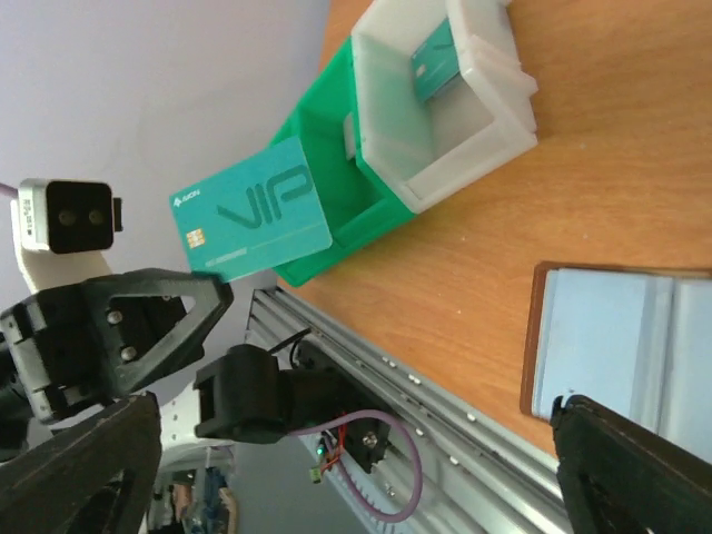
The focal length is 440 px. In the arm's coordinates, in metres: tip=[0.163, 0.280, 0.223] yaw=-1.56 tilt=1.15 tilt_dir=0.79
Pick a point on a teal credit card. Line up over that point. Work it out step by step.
Teal credit card: pixel (253, 217)
Going straight down, the gripper lands: right of the picture
Gap right in the picture: about -0.110 m
Gap up in the picture: about 0.083 m
Picture right, in the arm's axes = (cos(yaw), sin(yaw)) = (cos(-1.56), sin(-1.56)) = (0.011, -1.000)
Picture up, in the arm's axes = (-sin(yaw), cos(yaw)) = (1.000, 0.011)
Move = gap right * picture right + gap up * picture up = -0.110 * (0.011, -1.000) + 0.083 * (1.000, 0.011) = (0.082, 0.111) m
Target = tip + move = (0.163, 0.280) + (0.082, 0.111) = (0.245, 0.391) m
Distance to move = sqrt(0.082^2 + 0.111^2) = 0.138 m
Already lined up (within 0.02 m)? 0.138 >= 0.02, so no
